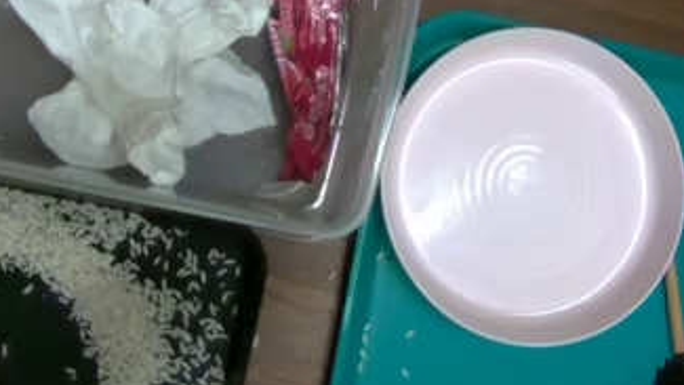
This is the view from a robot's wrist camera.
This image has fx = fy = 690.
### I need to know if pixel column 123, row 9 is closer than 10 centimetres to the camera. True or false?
false

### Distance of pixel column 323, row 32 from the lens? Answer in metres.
Maybe 0.382 metres.

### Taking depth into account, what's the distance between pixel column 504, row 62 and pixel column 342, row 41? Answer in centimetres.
~10.3 centimetres

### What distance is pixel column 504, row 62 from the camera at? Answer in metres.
I'd say 0.413 metres.

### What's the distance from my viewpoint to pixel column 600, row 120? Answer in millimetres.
The depth is 425 millimetres.

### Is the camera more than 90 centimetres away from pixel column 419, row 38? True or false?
false

